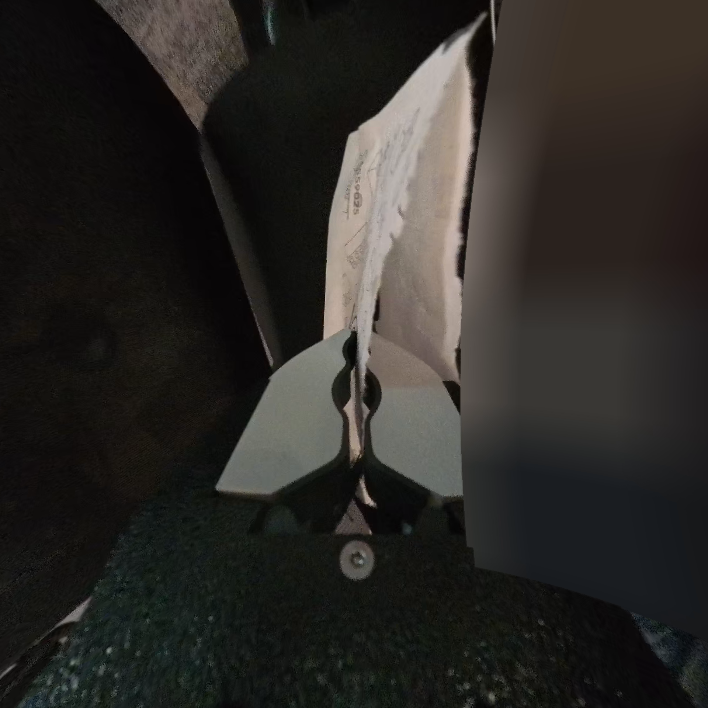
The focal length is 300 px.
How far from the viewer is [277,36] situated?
0.385 meters

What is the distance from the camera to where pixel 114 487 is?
29.9 centimetres

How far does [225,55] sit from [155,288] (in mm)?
887

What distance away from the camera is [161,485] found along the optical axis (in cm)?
6.6

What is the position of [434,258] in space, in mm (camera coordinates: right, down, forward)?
(23, -27, 84)

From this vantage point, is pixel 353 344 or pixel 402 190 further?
pixel 353 344

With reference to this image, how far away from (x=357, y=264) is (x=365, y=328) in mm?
26

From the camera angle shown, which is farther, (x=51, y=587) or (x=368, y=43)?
(x=368, y=43)

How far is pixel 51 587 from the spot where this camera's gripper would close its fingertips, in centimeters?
36.2

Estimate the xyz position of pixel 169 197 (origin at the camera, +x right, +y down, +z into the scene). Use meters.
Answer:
(-0.202, -0.171, 0.326)

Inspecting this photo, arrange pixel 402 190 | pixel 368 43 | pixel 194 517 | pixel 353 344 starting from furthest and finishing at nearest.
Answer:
pixel 368 43 → pixel 353 344 → pixel 402 190 → pixel 194 517

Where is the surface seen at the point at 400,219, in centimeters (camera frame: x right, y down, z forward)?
(1.4, -4.0, 8.7)

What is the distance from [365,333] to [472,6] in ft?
1.705

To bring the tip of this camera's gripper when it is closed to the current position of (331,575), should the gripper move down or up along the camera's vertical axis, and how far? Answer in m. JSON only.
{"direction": "down", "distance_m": 0.045}

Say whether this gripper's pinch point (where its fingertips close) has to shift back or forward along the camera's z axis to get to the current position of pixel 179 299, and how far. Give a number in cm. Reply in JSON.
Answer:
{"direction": "forward", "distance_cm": 16.7}

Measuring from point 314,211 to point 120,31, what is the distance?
0.251 metres

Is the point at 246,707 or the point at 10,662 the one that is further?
the point at 10,662

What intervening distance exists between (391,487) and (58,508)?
0.360 meters

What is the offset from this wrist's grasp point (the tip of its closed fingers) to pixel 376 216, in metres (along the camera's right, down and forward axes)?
(0.007, -0.035, -0.048)

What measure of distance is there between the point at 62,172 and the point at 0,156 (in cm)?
3.7

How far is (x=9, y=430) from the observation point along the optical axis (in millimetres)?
227

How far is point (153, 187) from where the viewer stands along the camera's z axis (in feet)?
0.997

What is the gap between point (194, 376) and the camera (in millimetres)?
333

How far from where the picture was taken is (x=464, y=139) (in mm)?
69

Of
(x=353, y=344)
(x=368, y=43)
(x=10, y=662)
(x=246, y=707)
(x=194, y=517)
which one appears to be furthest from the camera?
(x=368, y=43)

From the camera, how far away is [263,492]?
63 mm

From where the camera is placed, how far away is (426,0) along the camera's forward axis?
365 millimetres
